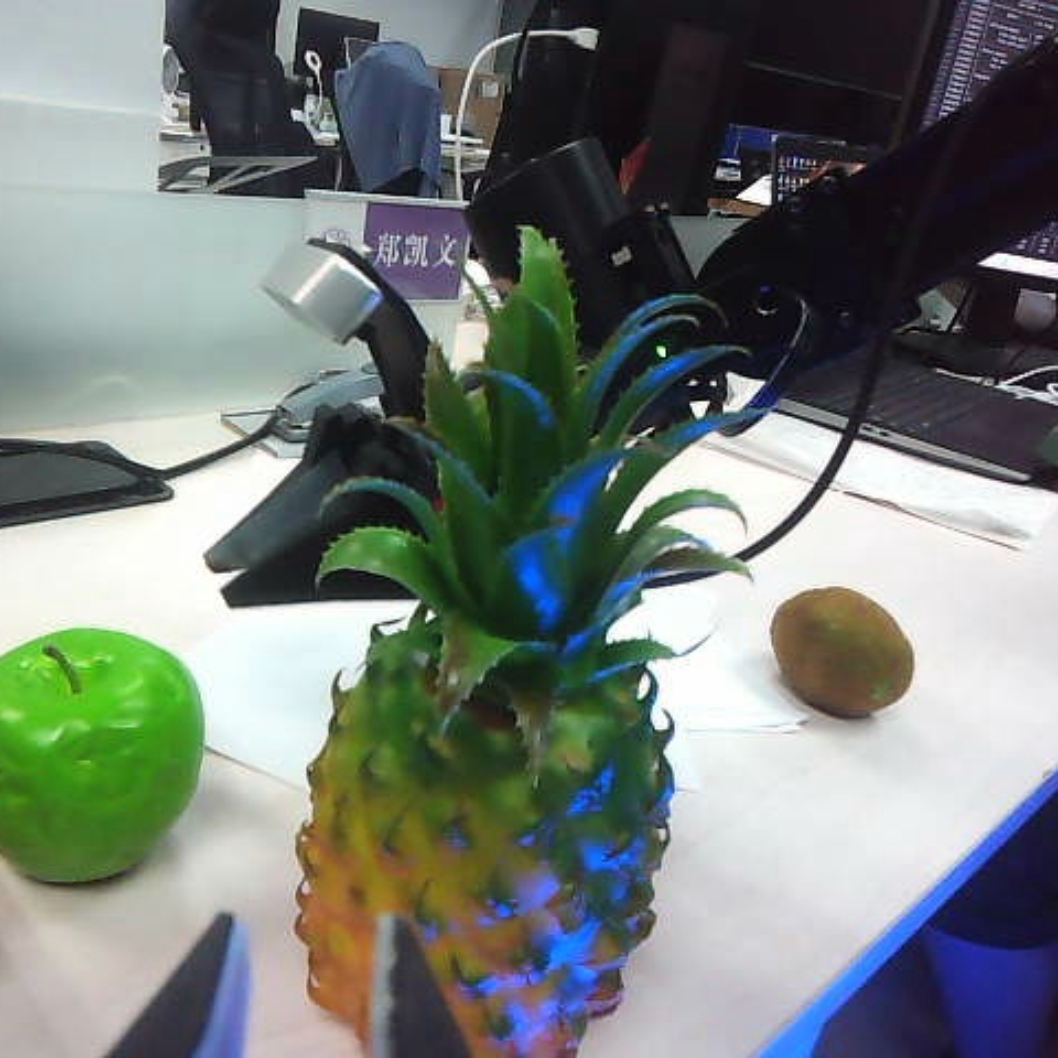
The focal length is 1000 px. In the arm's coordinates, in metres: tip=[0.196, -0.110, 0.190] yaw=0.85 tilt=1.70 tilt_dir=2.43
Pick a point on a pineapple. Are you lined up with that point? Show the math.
Pineapple: at (492, 847)
Where the gripper would land if lowered straight down: below the image
Offset right in the image ≈ 0.035 m
Offset up in the image ≈ 0.121 m
Image right, in the arm's axes = (cos(yaw), sin(yaw)) = (cos(0.85), sin(0.85)) = (0.660, 0.751)
Image up, in the arm's axes = (-sin(yaw), cos(yaw)) = (-0.751, 0.660)
Move = offset right * image right + offset up * image up = 0.035 * (0.660, 0.751) + 0.121 * (-0.751, 0.660) = (-0.068, 0.106) m
New position = tip + move = (0.196, -0.110) + (-0.068, 0.106) = (0.128, -0.004) m
Distance to move = sqrt((-0.068)^2 + 0.106^2) = 0.126 m
Lined up (within 0.02 m)? 0.126 >= 0.02, so no
